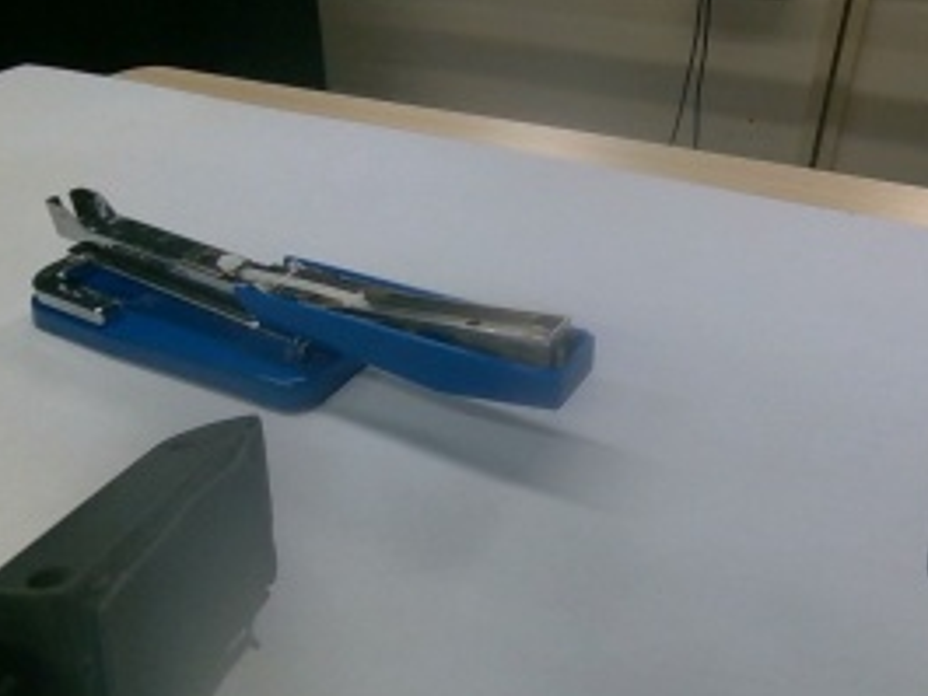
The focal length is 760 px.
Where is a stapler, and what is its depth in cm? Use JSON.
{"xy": [264, 330], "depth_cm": 24.1}
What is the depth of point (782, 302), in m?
0.284
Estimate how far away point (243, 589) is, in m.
0.087
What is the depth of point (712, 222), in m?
0.339
